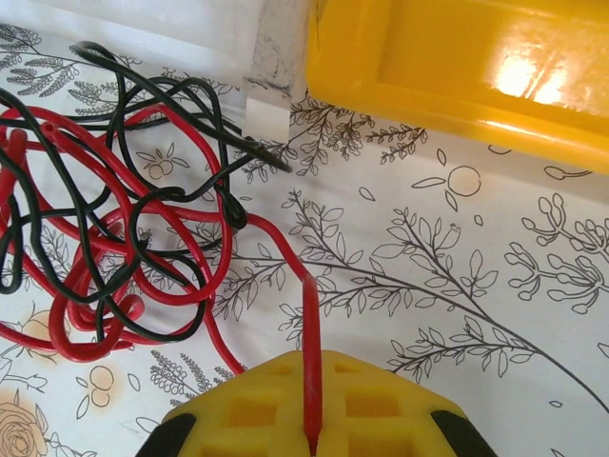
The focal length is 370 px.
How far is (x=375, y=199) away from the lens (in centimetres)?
11.0

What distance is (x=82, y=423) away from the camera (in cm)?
12.2

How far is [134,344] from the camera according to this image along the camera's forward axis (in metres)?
0.121

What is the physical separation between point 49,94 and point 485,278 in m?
0.157

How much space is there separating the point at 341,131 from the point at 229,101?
3.8 centimetres

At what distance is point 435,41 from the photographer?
7.2 centimetres

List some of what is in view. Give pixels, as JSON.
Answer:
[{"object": "yellow bin", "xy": [457, 67]}, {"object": "red cable", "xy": [311, 309]}]

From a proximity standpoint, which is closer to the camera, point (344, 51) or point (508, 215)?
point (344, 51)

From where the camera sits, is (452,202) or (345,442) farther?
(452,202)

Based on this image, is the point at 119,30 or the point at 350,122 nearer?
the point at 119,30

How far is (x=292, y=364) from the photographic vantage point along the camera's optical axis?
0.271ft

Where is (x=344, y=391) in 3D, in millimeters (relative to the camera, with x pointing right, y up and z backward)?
(7, -32, -71)

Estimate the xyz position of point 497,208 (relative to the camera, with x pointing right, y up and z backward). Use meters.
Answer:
(0.053, 0.005, -0.104)

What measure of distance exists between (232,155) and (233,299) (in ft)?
0.148

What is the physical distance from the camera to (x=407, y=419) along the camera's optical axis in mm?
62

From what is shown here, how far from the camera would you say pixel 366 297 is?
4.28 inches

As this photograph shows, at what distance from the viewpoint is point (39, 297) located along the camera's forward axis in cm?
12.8

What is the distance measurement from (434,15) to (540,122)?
0.096ft
